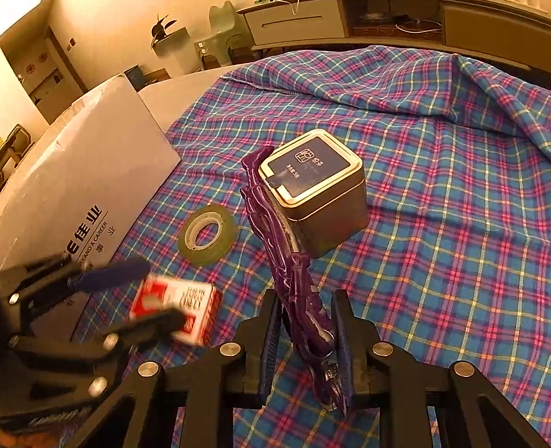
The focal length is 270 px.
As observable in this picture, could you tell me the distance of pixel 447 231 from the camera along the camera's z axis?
139 millimetres

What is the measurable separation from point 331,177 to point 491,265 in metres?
0.105

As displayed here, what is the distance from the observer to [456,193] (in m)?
0.149

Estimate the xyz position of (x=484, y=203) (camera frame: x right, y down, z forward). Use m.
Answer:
(0.135, -0.014, 0.139)

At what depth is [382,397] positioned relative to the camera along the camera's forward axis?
0.200ft

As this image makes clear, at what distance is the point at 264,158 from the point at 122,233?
0.177 m

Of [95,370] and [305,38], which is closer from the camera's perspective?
[95,370]

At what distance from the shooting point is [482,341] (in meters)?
0.097

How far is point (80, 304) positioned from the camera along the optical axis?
205 mm

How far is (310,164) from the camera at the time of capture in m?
0.137

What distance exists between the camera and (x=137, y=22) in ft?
6.489

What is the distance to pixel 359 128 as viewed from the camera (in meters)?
0.211

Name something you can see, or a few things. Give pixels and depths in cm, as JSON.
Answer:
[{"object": "cardboard container", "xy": [84, 188], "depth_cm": 19.3}]

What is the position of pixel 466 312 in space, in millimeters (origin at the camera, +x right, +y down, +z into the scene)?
(98, 46, 109)

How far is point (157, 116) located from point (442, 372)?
19.64 inches

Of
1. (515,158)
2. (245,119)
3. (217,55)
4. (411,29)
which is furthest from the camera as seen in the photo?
(217,55)

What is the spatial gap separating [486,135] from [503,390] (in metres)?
0.194
